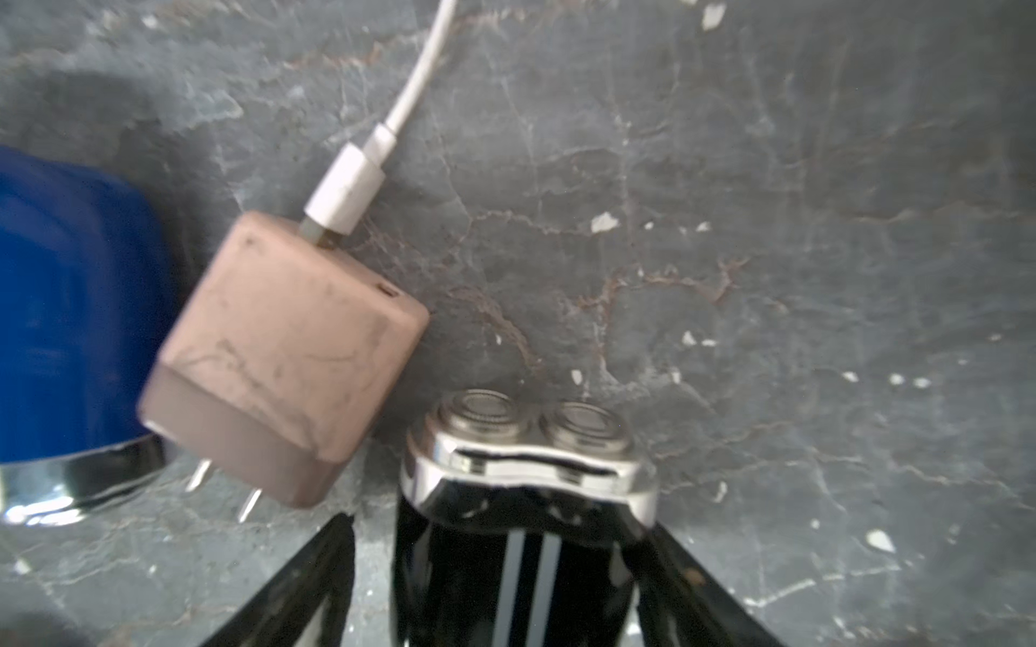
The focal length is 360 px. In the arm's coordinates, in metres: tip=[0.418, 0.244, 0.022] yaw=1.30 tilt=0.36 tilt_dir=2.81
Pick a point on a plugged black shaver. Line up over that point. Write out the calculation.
Plugged black shaver: at (522, 476)
Spot straight below the gripper: (501, 530)
Gap right in the image ≈ 0.003 m
Gap up in the image ≈ 0.026 m
Image right, in the arm's axes = (cos(yaw), sin(yaw)) = (cos(1.30), sin(1.30)) = (0.267, 0.964)
Image up, in the arm's axes = (-sin(yaw), cos(yaw)) = (-0.964, 0.267)
Move = gap right × image right + gap up × image up = 0.003 × (0.267, 0.964) + 0.026 × (-0.964, 0.267) = (-0.024, 0.010) m
Target = tip + move = (0.418, 0.244) + (-0.024, 0.010) = (0.394, 0.254) m
Length of the move = √((-0.024)² + 0.010²) = 0.026 m
Lined up already (within 0.02 m)? 0.026 ≥ 0.02, so no
